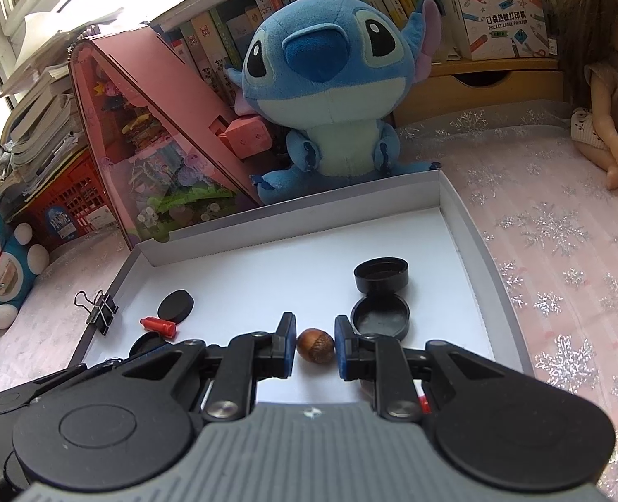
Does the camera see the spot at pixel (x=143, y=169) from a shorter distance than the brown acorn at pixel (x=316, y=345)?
No.
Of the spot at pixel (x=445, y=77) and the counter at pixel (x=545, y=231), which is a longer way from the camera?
The spot at pixel (x=445, y=77).
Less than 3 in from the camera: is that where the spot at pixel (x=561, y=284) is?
No.
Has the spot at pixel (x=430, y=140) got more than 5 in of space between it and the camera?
Yes.
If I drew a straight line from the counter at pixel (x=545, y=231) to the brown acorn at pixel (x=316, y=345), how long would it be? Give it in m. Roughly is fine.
0.18 m.
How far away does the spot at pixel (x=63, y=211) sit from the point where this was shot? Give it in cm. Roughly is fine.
42 cm.
